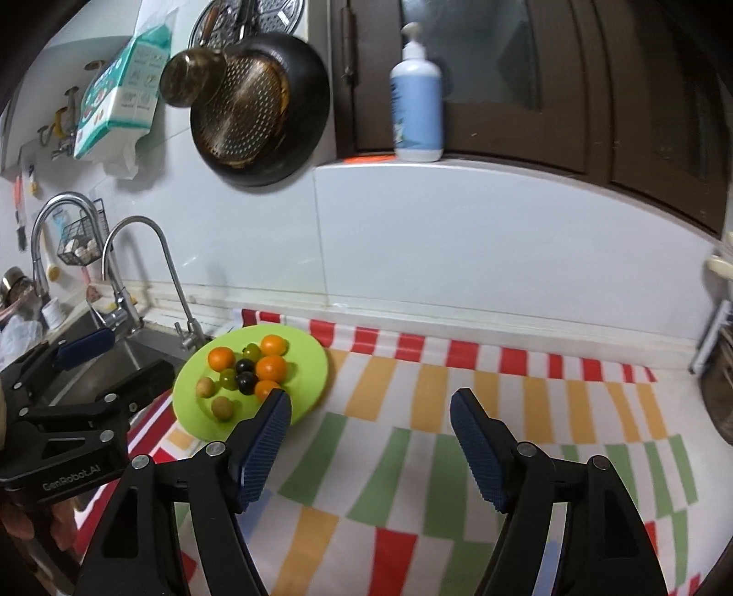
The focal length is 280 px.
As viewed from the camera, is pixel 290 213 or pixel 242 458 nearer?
pixel 242 458

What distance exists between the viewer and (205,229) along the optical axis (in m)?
0.413

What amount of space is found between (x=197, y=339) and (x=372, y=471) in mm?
359

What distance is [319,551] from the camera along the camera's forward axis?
17.5cm

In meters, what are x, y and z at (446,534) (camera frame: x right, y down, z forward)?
(0.066, 0.190, 0.184)

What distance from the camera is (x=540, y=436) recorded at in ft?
0.842

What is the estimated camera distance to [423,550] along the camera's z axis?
6.81 inches

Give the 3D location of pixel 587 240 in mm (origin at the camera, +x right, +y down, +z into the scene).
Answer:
(273, -95, 270)

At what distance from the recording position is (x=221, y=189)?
363 millimetres

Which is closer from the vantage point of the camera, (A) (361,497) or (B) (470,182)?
(A) (361,497)

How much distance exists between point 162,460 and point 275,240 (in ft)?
1.114

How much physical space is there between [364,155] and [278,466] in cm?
40.3

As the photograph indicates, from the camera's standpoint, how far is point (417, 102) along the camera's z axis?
0.823ft

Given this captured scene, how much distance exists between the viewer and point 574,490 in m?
0.056

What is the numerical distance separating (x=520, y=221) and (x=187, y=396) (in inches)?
18.73

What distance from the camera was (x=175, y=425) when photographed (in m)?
0.281

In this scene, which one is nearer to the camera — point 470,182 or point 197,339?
point 470,182

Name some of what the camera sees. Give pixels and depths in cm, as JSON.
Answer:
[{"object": "lime-green plate", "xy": [308, 367], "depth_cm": 35.7}]
